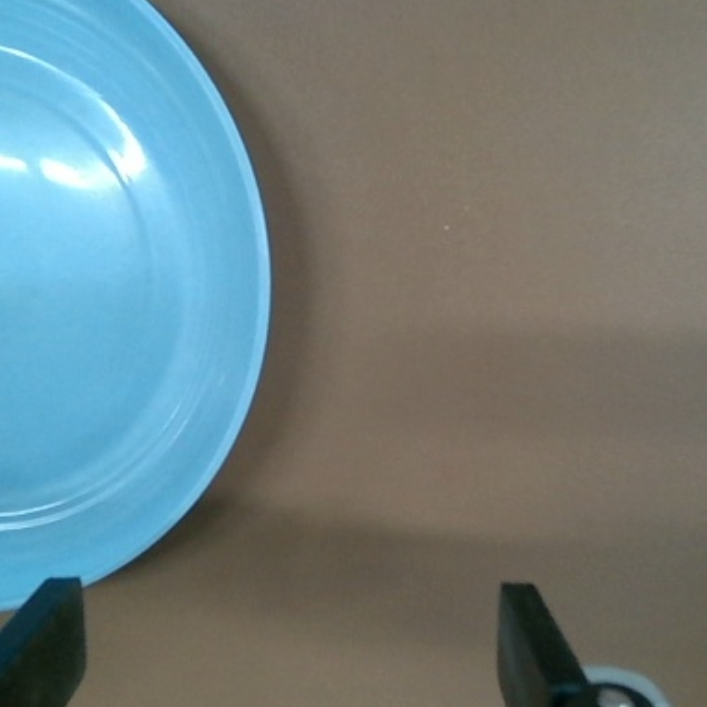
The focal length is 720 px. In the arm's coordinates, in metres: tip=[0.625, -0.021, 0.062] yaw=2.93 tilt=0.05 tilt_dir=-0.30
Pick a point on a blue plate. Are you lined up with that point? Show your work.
Blue plate: pixel (10, 263)
Going straight down, the gripper lands at: (318, 506)
Offset right in the image ≈ -0.092 m
Offset up in the image ≈ 0.079 m
Image right, in the arm's axes = (cos(yaw), sin(yaw)) = (cos(2.93), sin(2.93)) = (-0.978, 0.210)
Image up, in the arm's axes = (-sin(yaw), cos(yaw)) = (-0.210, -0.978)
Move = offset right * image right + offset up * image up = -0.092 * (-0.978, 0.210) + 0.079 * (-0.210, -0.978) = (0.073, -0.097) m
New position = tip + move = (0.625, -0.021) + (0.073, -0.097) = (0.698, -0.118) m
Distance to move = sqrt(0.073^2 + (-0.097)^2) = 0.121 m
Lined up (within 0.02 m)? 0.121 >= 0.02, so no
